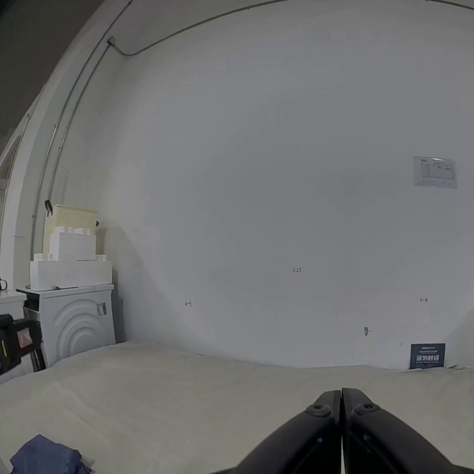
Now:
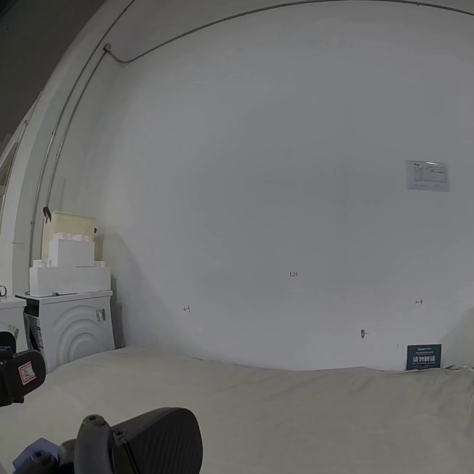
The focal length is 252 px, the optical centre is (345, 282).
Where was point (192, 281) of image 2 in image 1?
[194, 276]
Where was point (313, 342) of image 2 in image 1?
[315, 339]
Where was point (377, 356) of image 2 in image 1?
[380, 354]
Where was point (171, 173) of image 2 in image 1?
[175, 166]
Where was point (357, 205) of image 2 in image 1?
[363, 201]
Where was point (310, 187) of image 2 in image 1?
[315, 181]
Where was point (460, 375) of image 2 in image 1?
[463, 375]
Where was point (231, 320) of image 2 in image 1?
[233, 316]
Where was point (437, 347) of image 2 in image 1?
[441, 346]
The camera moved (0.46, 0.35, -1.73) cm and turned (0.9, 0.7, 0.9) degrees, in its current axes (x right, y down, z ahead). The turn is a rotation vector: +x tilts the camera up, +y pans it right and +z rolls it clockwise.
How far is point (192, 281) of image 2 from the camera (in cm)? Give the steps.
Match in image 1: (194, 276)
Lens distortion: too large to triangulate
Estimated depth: about 123.9 cm
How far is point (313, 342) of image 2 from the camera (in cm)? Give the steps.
Match in image 1: (315, 339)
Lens distortion: small
Without the rotation = (315, 339) rotated by (-0.9, -0.7, -0.9) degrees = (313, 344)
Disparity in y = 344 - 342 = 2 px, too small to triangulate
Estimated depth: about 121.7 cm
